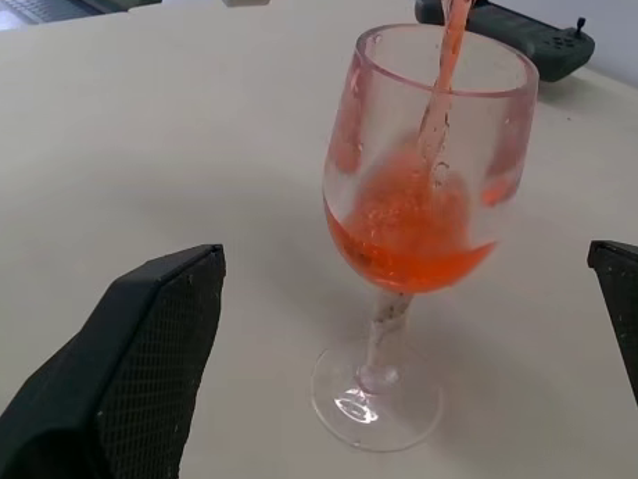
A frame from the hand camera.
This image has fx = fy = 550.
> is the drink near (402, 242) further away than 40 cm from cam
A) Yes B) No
B
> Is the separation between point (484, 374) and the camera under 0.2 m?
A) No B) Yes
A
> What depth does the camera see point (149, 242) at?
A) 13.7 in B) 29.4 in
A
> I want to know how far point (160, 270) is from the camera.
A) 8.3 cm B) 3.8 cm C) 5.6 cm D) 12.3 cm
A
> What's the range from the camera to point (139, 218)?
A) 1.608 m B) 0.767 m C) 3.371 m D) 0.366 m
D
